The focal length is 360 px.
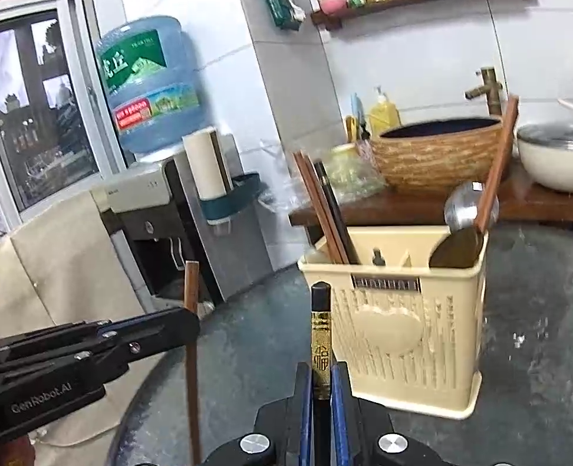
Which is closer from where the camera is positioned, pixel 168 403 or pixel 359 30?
pixel 168 403

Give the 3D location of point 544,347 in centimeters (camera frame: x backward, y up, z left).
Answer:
(-29.9, -11.4, -27.3)

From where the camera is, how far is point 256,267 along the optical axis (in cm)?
114.3

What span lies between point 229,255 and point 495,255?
2.386ft

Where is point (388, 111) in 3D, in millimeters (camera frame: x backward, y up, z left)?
(-1114, 407, -323)

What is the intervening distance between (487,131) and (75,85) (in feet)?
3.916

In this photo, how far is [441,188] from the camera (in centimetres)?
78.9

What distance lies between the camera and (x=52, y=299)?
87.8 centimetres

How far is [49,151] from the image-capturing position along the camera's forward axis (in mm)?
966

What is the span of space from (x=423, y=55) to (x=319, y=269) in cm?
105.2

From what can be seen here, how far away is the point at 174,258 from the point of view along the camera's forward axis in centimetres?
101.6

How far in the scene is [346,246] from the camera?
32.5 centimetres

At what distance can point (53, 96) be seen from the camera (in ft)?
3.160

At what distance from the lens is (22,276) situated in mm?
808

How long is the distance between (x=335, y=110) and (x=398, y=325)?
110.8cm

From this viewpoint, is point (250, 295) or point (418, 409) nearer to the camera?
point (418, 409)

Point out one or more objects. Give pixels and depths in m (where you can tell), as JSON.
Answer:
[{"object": "gold band", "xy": [320, 347]}, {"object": "metal ladle", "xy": [467, 205], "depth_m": 0.268}]

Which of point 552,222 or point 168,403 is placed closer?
point 168,403
